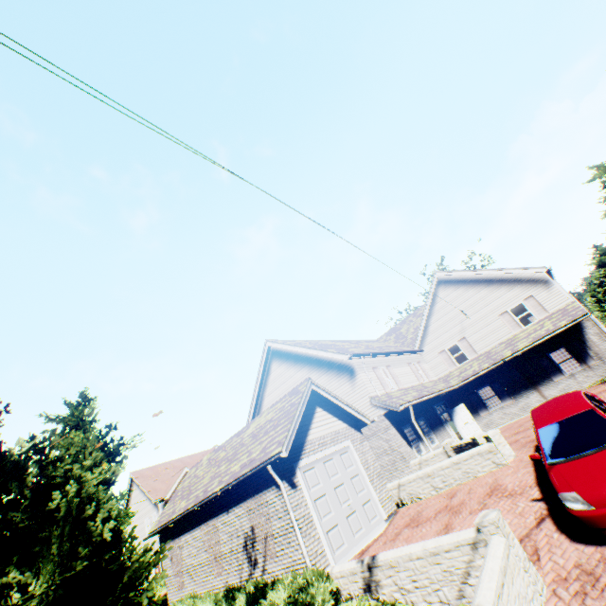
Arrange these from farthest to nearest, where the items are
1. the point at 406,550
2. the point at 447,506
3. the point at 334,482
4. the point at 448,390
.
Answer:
the point at 448,390 > the point at 334,482 > the point at 447,506 > the point at 406,550

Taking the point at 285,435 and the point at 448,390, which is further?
the point at 448,390

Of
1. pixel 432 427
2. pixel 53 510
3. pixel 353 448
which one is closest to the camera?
pixel 53 510

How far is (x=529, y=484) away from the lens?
8469 mm

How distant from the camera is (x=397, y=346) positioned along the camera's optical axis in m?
26.8

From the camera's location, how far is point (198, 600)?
11266 millimetres

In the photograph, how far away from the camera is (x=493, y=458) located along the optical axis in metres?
10.2

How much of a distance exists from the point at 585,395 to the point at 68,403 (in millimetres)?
26839

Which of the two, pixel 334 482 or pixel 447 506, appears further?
pixel 334 482

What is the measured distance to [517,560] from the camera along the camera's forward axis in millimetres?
5625

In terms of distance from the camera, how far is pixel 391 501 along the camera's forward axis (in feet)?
40.3

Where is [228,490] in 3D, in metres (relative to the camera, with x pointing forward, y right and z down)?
(11.59, -2.84, 7.19)

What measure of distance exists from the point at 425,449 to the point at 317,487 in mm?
8543

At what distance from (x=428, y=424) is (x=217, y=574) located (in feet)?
42.8

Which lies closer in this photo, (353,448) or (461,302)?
(353,448)

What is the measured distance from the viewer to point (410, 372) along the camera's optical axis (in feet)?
69.6

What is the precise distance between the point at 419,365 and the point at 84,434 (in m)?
23.6

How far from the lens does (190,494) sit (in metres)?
14.2

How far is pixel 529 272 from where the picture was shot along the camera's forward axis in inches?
784

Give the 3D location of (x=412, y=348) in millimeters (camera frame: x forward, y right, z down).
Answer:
(24828, 8961, 3763)

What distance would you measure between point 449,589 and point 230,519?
26.3 feet

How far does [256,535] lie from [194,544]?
451 cm

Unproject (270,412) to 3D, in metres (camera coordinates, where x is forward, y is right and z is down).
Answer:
(13.67, -1.47, 4.93)
